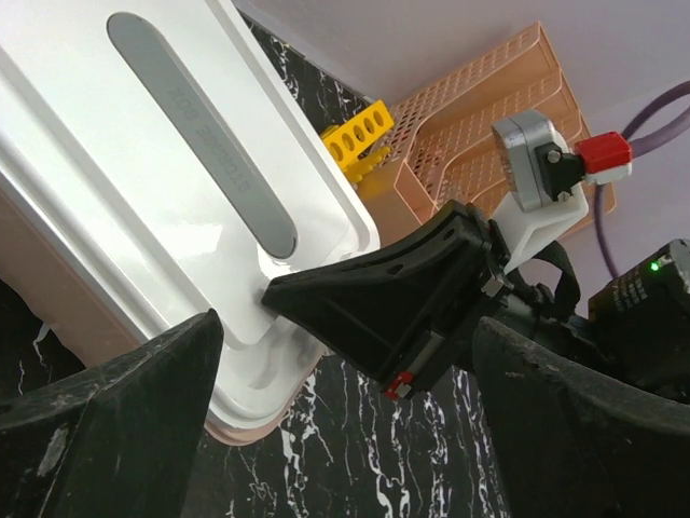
Prompt: At what distance from the camera does the surface at x=492, y=327 appear? Roughly is fine.
Response: 129 mm

Prompt: Estimate how far the surface at x=147, y=136 lies from the surface at x=492, y=327 in the physical scene. Roughly is fine.
Response: 209 mm

Prompt: Next: the surface at x=166, y=178 or the surface at x=409, y=113, which is closer to the camera?
Response: the surface at x=166, y=178

Prompt: How far apart are the surface at x=267, y=144 and the surface at x=397, y=375 in real space, point to point? Roughly is fine.
Response: 184 mm

Prompt: At what distance from the camera does the surface at x=397, y=375 appear? Roughly is fine.
Response: 248 mm

Prompt: How far is the surface at x=267, y=144 from me, looking through this camera? Roughly is fine.
Response: 330 mm

